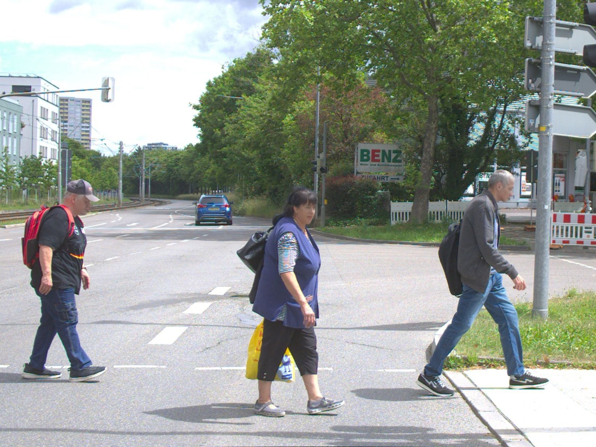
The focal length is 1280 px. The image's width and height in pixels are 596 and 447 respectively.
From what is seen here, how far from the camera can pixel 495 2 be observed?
3862cm

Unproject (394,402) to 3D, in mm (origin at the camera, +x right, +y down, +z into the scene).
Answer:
(724, 1338, 9580)

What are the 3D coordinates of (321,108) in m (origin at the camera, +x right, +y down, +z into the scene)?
(1.12, -5.45, 60.98)

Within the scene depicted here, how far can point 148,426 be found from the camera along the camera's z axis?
8.57 metres

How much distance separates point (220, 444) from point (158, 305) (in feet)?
29.7

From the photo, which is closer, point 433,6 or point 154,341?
point 154,341

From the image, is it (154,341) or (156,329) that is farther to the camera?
(156,329)

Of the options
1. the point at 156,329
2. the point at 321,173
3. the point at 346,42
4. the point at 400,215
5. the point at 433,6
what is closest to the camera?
the point at 156,329

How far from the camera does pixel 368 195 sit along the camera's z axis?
5337 cm

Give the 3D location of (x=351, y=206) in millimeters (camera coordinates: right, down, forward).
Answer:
(2229, -693, 53415)

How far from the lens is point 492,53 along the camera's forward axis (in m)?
43.7

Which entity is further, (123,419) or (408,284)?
(408,284)

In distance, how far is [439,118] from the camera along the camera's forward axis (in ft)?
153

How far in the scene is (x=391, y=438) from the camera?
8243mm

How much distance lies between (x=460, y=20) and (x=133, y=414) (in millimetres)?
34253

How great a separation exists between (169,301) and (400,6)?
31.9 metres

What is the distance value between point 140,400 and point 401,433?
7.12 ft

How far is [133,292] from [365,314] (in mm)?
4233

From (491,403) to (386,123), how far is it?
43615 mm

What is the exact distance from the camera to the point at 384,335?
13896mm

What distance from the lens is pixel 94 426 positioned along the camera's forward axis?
28.0 ft

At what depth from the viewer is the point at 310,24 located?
137 ft

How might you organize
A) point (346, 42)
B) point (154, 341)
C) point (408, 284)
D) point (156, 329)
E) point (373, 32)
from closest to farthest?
point (154, 341) → point (156, 329) → point (408, 284) → point (373, 32) → point (346, 42)
